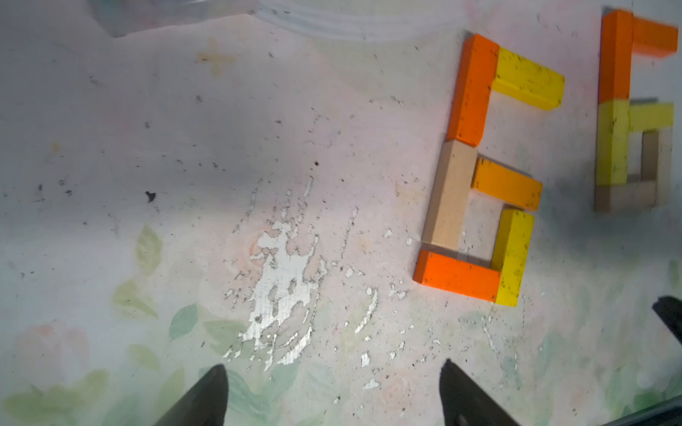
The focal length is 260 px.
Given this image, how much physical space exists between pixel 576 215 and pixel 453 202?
0.194m

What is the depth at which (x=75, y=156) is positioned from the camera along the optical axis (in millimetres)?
154

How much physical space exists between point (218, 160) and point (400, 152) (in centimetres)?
14.8

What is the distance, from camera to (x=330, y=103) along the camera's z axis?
206 millimetres

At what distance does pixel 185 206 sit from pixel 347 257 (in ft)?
0.416

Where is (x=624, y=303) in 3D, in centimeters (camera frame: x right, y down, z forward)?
(38.3, 11.5, 35.3)

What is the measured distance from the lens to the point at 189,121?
17.3cm

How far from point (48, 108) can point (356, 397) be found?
0.294 m

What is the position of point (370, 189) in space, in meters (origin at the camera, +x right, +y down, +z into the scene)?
(0.025, -0.018, 0.220)

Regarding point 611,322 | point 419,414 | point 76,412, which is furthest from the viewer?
point 611,322

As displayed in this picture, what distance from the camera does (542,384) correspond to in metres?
0.307

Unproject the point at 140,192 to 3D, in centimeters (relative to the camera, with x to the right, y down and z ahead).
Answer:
(-13.3, -1.3, 16.5)

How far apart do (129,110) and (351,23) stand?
171mm

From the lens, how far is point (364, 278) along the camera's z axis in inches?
8.73

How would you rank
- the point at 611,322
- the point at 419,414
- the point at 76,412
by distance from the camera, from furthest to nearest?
1. the point at 611,322
2. the point at 419,414
3. the point at 76,412

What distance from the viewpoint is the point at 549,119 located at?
0.288 m

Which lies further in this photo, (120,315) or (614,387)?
(614,387)

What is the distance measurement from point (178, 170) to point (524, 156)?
323 mm

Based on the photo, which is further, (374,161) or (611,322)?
(611,322)

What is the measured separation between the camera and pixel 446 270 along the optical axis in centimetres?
23.5

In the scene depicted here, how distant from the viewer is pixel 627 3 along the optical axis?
1.056ft

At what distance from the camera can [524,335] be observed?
0.957ft

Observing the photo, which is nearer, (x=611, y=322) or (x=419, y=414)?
(x=419, y=414)
